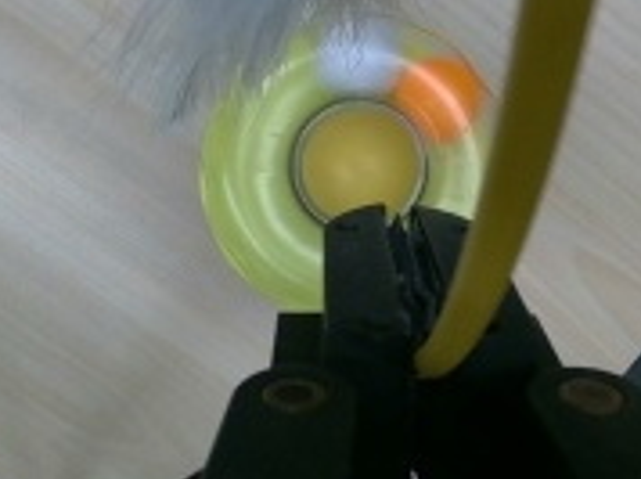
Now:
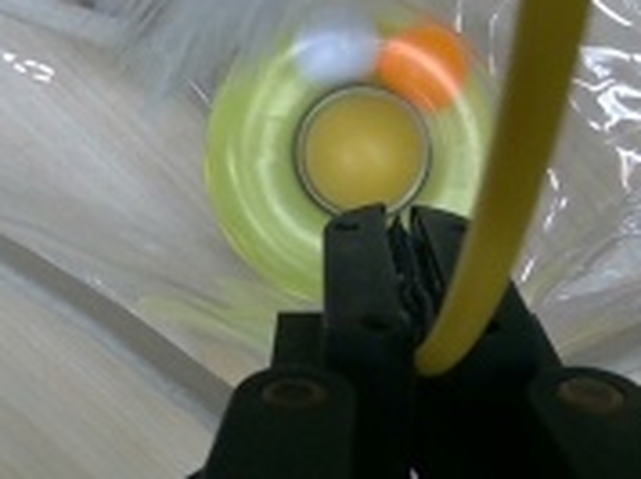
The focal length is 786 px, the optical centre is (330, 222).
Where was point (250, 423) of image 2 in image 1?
on the gripper
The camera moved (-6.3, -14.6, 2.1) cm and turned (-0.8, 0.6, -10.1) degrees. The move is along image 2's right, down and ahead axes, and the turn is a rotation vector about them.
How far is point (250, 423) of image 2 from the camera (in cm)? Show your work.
Same point in image 1: it moves with the camera, so can't triangulate
Depth ~ 7.0 cm
